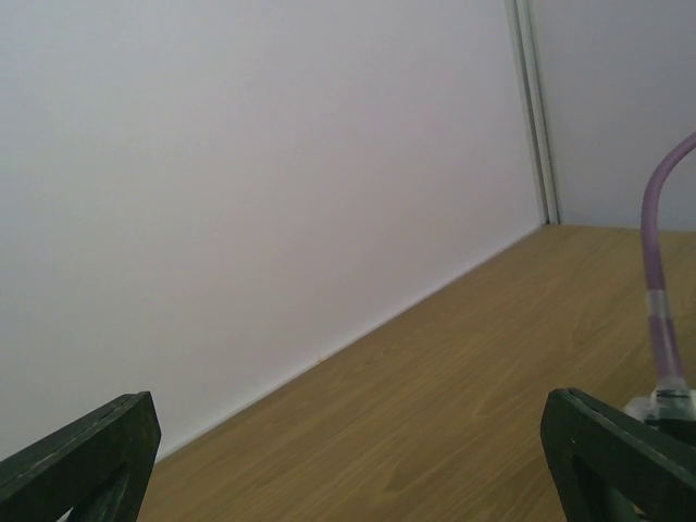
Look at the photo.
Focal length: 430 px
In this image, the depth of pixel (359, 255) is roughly 23.8 in.
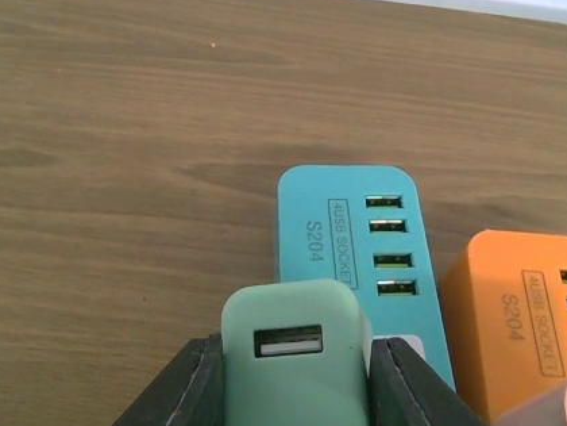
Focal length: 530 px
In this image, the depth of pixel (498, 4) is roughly 11.8 in.
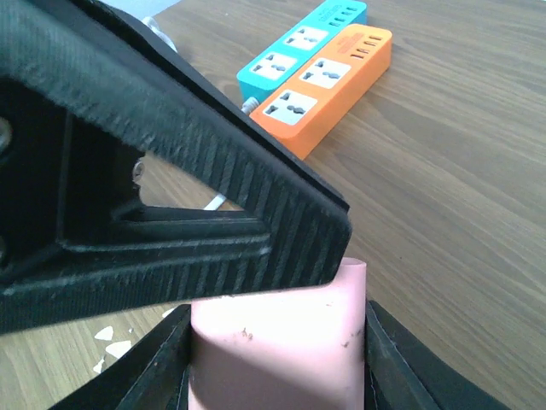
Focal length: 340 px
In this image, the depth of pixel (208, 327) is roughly 3.1 in.
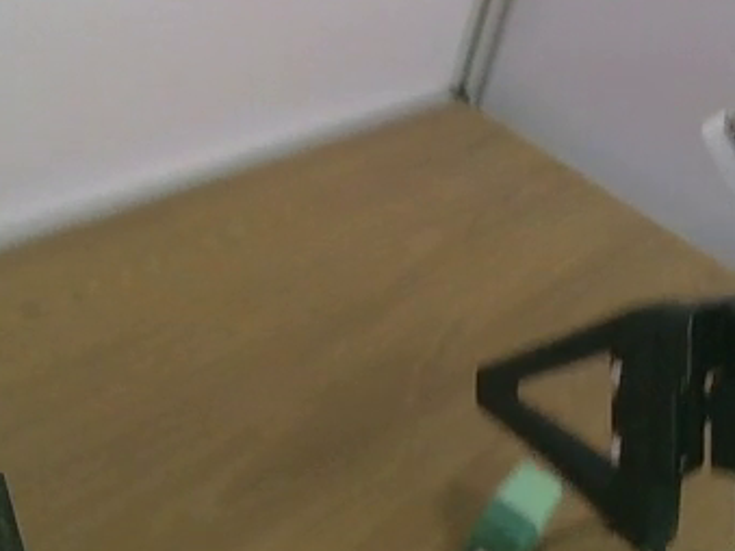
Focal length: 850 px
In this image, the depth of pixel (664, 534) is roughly 9.2 in.
